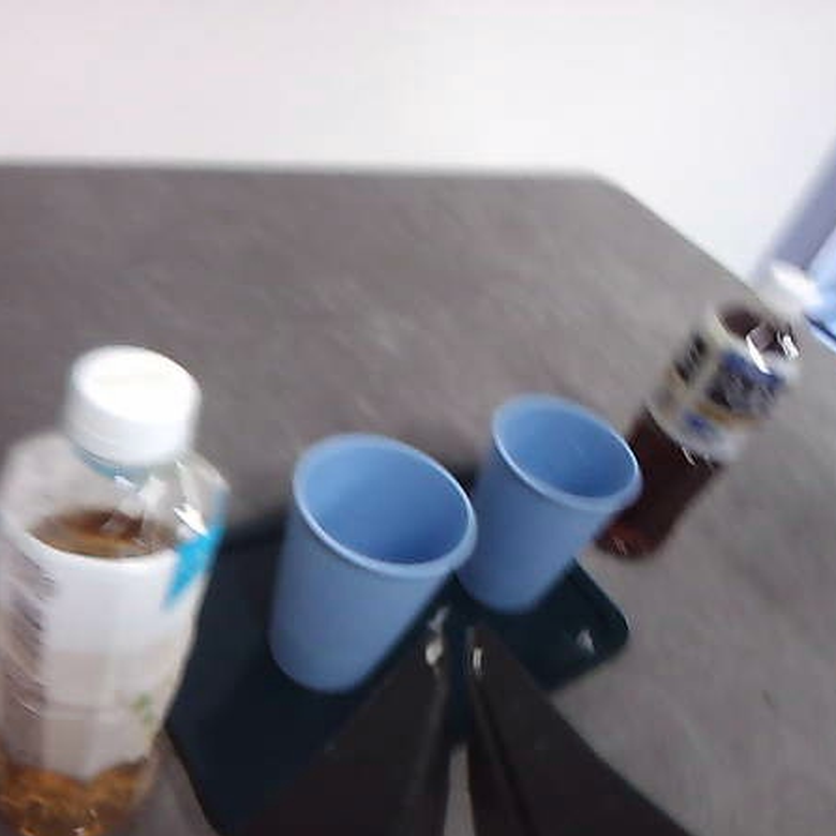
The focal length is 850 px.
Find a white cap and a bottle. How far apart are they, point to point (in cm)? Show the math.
White cap: at (134, 402), depth ≈ 22.7 cm
Bottle: at (104, 505), depth ≈ 23.9 cm
Offset across the image ≈ 3.1 cm
Depth offset = 23.9 - 22.7 = 1.2 cm
Straight-line distance = √(offset across the image² + depth offset²) = √(3.1² + 1.2²) = 3.3 cm
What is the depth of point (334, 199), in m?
0.839
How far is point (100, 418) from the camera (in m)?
0.226
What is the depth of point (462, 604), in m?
0.500
